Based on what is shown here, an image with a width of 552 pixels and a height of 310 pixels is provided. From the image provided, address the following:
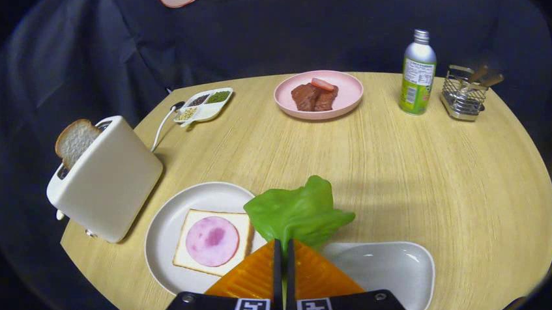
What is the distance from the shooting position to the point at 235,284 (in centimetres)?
8.4

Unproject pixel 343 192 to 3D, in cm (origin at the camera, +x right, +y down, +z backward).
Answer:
(9.1, 5.9, -27.8)

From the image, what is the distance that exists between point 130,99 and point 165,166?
77.7cm

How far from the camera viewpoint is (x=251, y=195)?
270 mm

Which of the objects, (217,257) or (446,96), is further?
(446,96)

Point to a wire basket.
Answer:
(464,95)

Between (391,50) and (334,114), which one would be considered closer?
(334,114)

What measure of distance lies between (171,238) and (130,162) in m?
0.17

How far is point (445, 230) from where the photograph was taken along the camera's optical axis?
18.9cm

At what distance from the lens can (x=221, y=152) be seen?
0.41 meters

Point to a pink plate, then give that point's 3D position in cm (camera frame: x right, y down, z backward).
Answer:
[348, 95], at (16.0, -15.2, -43.7)

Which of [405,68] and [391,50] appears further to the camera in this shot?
[391,50]

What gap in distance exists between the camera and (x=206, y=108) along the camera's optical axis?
0.53m

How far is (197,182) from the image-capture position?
0.36 m

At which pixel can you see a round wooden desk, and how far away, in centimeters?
(416, 173), 26.4 centimeters

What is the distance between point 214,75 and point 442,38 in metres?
0.90

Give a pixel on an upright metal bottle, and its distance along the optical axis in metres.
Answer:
(418, 73), 0.273 metres

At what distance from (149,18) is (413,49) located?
1.05 metres

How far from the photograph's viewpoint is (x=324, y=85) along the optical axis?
43.9 cm

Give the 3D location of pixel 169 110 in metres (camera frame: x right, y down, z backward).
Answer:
(-0.359, -0.171, -0.645)

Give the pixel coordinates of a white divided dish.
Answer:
[204,105]

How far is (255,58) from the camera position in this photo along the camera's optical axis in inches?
28.02

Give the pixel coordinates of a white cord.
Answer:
(163, 122)
